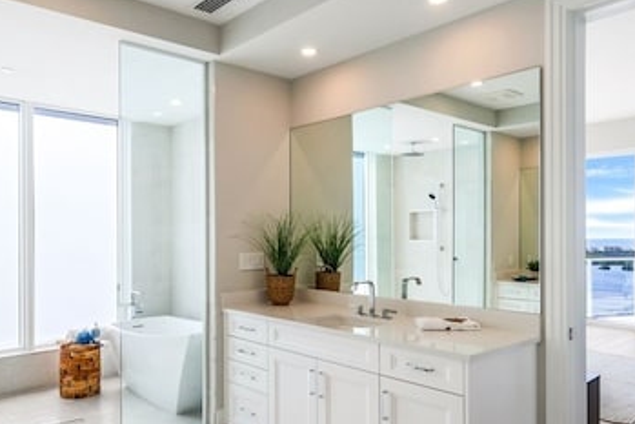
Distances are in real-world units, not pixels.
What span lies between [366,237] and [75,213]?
2953mm

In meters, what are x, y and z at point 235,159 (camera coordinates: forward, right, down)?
(3.69, -0.60, -0.37)

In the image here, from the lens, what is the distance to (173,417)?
3.46 m

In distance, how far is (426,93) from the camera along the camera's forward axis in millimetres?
3212

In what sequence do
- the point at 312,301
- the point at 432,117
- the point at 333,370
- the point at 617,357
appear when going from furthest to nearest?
1. the point at 617,357
2. the point at 312,301
3. the point at 432,117
4. the point at 333,370

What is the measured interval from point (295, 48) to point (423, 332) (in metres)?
1.99

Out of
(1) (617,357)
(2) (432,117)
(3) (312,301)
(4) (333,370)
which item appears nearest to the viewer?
(4) (333,370)

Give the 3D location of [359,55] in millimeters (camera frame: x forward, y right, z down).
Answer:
(3604, 264, -1043)

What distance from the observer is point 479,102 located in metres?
2.98

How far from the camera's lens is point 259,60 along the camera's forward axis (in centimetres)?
368

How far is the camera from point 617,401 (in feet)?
14.1

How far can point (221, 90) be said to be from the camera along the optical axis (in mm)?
3674

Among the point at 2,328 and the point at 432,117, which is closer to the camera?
the point at 432,117

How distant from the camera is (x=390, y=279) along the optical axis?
3446 millimetres

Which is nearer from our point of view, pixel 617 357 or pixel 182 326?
pixel 182 326

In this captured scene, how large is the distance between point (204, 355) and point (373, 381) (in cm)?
151

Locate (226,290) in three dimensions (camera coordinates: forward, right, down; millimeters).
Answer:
(3592, -657, 562)

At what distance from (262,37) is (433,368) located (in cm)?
219

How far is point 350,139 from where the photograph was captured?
3698mm

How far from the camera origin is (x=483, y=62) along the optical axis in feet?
9.60

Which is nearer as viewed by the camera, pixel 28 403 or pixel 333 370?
pixel 333 370

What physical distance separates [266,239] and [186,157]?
2.72ft

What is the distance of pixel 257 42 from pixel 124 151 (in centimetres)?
114
